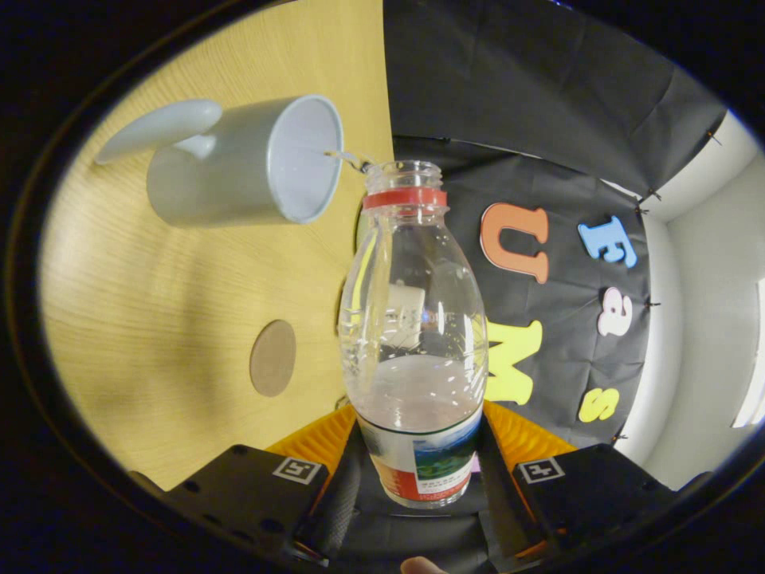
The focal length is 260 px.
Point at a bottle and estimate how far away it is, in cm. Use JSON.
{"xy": [413, 320], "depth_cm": 9.1}
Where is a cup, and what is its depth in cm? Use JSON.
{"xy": [245, 163], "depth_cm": 7.7}
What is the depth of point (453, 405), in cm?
9.5
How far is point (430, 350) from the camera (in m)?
0.092
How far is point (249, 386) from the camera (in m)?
0.225
